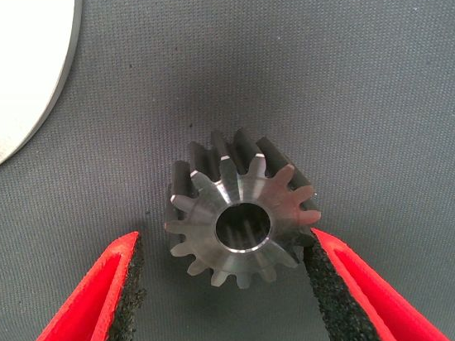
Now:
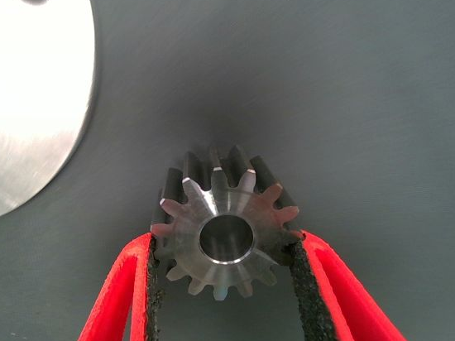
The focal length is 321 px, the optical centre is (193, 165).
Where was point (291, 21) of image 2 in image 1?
out of view
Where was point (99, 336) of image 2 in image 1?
on the gripper
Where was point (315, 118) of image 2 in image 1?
[361, 61]
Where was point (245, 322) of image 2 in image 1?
[264, 311]
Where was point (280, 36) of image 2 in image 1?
out of view
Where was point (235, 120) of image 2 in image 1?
[260, 62]
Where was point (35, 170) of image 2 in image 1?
[4, 126]
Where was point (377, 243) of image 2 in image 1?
[426, 219]
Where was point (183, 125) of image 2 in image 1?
[194, 68]
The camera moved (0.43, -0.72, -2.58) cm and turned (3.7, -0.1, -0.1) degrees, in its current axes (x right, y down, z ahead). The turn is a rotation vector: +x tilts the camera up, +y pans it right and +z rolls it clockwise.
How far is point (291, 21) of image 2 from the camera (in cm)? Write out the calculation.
Match in image 1: out of view, so can't triangulate
Depth ~ 11.7 cm
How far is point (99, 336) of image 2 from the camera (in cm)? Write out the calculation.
Match in image 1: it moves with the camera, so can't triangulate
Depth ~ 6.4 cm
